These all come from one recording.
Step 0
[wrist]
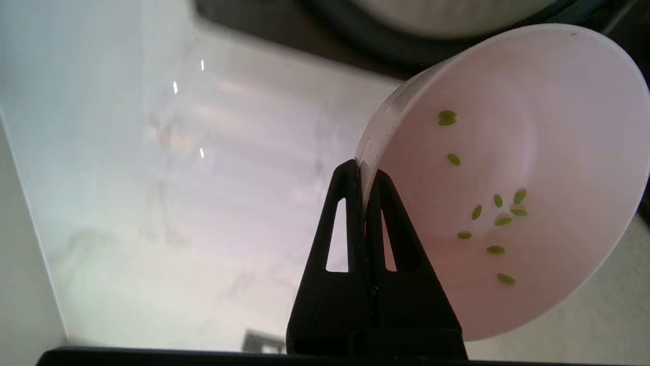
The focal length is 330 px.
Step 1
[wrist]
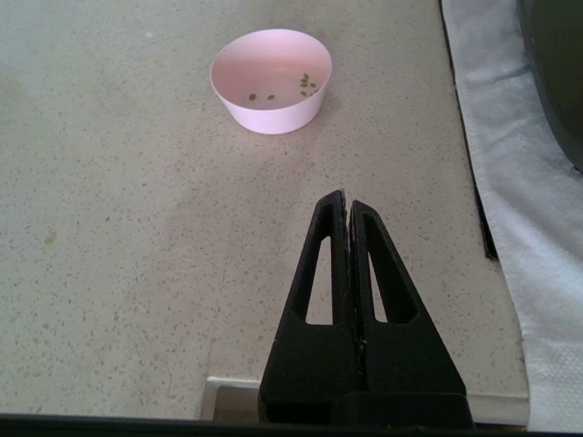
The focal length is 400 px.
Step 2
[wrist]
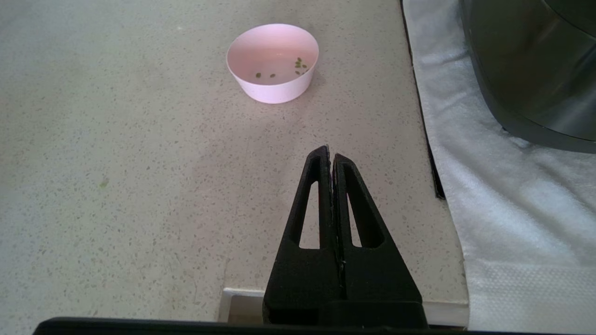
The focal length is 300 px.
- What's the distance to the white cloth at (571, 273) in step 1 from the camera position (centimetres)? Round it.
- around 31 cm
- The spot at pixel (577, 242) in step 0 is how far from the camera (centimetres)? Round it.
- around 17 cm
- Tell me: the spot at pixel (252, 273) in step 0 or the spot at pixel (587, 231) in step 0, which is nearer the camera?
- the spot at pixel (587, 231) in step 0
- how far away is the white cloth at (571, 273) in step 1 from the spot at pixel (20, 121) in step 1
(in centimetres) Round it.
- around 57 cm
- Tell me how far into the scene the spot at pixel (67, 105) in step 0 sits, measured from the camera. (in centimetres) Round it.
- around 46 cm
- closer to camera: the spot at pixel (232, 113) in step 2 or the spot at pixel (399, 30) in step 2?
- the spot at pixel (232, 113) in step 2
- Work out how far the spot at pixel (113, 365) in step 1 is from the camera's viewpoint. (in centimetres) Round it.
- around 31 cm
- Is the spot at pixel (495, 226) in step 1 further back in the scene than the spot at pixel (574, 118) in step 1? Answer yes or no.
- yes
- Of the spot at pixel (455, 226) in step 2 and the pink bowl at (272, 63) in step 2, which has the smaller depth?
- the spot at pixel (455, 226) in step 2
